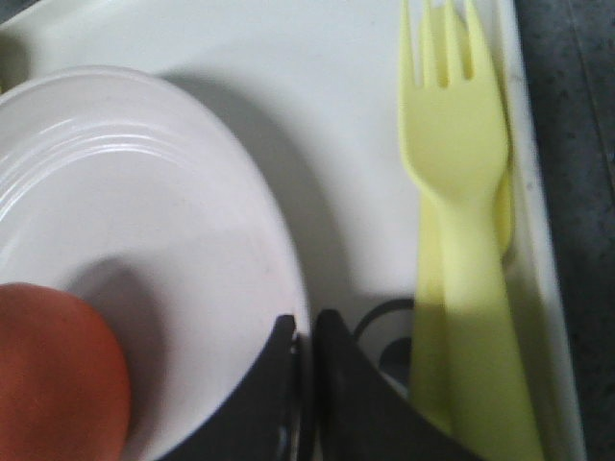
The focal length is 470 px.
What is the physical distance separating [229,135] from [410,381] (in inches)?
3.32

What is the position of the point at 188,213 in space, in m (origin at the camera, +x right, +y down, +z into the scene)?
(-0.037, -0.002, 0.151)

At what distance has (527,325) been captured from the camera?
10.1cm

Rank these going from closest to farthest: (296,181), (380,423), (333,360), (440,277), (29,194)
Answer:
(380,423)
(333,360)
(440,277)
(296,181)
(29,194)

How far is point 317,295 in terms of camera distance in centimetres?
13.5

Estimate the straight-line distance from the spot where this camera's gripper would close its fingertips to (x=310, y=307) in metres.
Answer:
0.02

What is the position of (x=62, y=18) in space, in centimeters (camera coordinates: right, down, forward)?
(-11.8, -9.8, 23.2)

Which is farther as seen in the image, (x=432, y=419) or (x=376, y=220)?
(x=376, y=220)

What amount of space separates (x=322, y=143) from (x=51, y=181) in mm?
106

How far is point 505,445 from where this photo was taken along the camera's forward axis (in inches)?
3.72

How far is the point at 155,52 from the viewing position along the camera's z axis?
195mm

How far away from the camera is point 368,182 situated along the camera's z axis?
0.441ft

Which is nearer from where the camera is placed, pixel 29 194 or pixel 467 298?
pixel 467 298

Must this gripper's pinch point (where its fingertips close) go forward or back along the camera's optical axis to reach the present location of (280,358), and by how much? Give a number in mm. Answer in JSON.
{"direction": "back", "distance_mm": 27}

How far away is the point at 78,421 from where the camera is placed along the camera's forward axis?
12.2 centimetres

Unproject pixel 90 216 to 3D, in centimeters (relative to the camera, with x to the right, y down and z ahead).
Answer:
(-7.6, -0.1, 16.9)

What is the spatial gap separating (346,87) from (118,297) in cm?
10.1

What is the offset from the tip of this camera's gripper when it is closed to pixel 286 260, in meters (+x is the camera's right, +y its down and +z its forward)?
(-0.008, -0.021, 0.014)

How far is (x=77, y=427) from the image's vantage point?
12.1 centimetres

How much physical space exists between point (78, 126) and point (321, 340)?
0.12 metres

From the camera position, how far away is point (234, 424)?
0.228 feet

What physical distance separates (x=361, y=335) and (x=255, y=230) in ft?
0.14

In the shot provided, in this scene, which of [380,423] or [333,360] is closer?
[380,423]

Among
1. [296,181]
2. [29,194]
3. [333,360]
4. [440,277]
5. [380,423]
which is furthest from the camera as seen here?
[29,194]

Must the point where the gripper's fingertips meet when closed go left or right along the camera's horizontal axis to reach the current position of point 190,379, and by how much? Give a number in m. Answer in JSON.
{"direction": "left", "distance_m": 0.037}

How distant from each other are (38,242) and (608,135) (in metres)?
0.18

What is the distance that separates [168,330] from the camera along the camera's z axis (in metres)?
0.15
